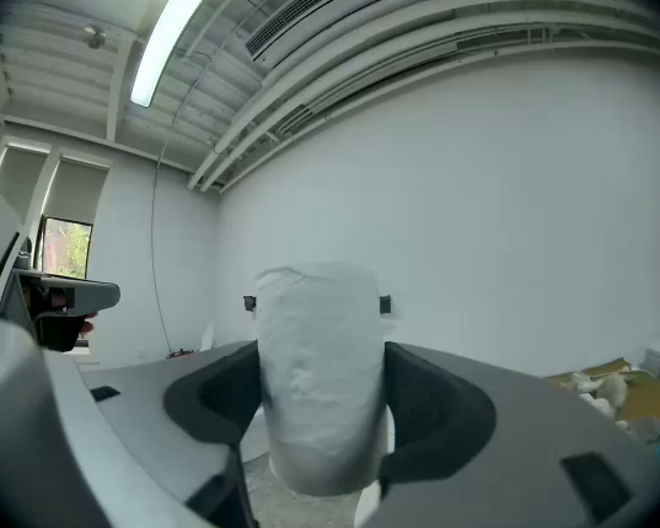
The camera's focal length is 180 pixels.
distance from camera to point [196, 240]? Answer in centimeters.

204.6 centimeters

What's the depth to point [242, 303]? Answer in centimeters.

179.6 centimeters

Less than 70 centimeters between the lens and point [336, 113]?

nope

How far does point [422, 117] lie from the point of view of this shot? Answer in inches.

35.3 inches

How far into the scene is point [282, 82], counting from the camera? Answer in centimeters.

91.2 centimeters

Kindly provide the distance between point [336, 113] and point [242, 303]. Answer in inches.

76.2 inches

